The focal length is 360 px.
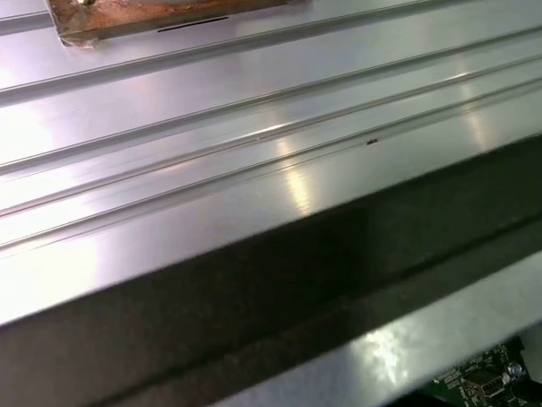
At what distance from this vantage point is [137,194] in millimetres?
195

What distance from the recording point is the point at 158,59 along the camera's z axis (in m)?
0.21

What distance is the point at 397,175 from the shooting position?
0.23 metres

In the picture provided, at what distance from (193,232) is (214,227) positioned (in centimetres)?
1.2

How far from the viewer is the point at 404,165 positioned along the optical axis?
0.757 ft

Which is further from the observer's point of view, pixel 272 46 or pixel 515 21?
pixel 515 21

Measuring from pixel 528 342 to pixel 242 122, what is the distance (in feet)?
0.74

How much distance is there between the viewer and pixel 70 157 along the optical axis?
0.19 metres

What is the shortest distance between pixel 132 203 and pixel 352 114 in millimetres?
146

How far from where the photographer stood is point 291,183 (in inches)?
8.43

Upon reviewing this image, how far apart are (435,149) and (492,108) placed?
0.06 meters

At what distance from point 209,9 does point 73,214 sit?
0.14 meters

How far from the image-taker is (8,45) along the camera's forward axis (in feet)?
0.63

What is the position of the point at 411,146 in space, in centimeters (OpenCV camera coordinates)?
(9.2, -3.7, 23.5)

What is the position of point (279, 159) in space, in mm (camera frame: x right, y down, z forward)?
(5, -27, 217)

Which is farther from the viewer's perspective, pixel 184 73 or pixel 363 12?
pixel 363 12

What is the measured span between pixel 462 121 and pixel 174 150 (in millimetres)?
195

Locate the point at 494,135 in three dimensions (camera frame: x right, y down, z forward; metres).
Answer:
(0.156, -0.047, 0.250)

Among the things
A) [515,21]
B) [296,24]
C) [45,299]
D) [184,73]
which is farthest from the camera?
[515,21]

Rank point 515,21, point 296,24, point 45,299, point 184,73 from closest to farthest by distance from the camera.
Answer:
point 45,299 < point 184,73 < point 296,24 < point 515,21

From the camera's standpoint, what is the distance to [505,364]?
202mm

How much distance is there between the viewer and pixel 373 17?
0.813 feet

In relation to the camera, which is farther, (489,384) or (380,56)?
(380,56)
